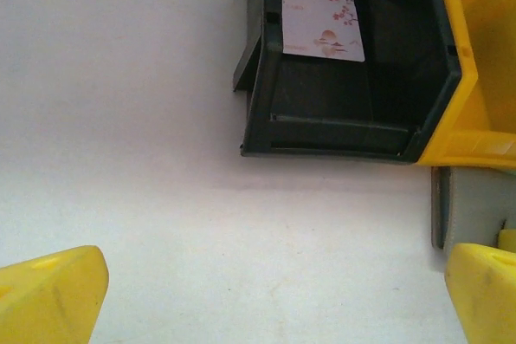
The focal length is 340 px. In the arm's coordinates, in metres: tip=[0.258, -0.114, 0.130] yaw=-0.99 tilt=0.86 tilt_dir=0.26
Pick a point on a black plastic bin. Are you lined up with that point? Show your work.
Black plastic bin: pixel (377, 107)
Going straight down, the gripper lands at: (207, 263)
Gap right in the picture ≈ 0.118 m
Gap up in the picture ≈ 0.108 m
Picture right, in the arm's axes = (cos(yaw), sin(yaw)) = (cos(-0.99), sin(-0.99)) = (0.549, -0.836)
Picture up, in the arm's axes = (-sin(yaw), cos(yaw)) = (0.836, 0.549)
Move = gap right × picture right + gap up × picture up = 0.118 × (0.549, -0.836) + 0.108 × (0.836, 0.549) = (0.155, -0.039) m
New position = tip + move = (0.258, -0.114) + (0.155, -0.039) = (0.413, -0.153) m
Length of the move = √(0.155² + (-0.039)²) = 0.160 m
Lined up (within 0.02 m)? 0.160 ≥ 0.02, so no
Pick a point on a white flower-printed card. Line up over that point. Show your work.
White flower-printed card: pixel (319, 16)
Going straight down, the gripper lands at: (207, 263)
Gap right in the picture ≈ 0.075 m
Gap up in the picture ≈ 0.180 m
Picture right, in the arm's axes = (cos(yaw), sin(yaw)) = (cos(-0.99), sin(-0.99)) = (0.549, -0.836)
Picture up, in the arm's axes = (-sin(yaw), cos(yaw)) = (0.836, 0.549)
Move = gap right × picture right + gap up × picture up = 0.075 × (0.549, -0.836) + 0.180 × (0.836, 0.549) = (0.192, 0.036) m
New position = tip + move = (0.258, -0.114) + (0.192, 0.036) = (0.450, -0.078) m
Length of the move = √(0.192² + 0.036²) = 0.195 m
Lined up before the move (within 0.02 m)? 0.195 ≥ 0.02, so no
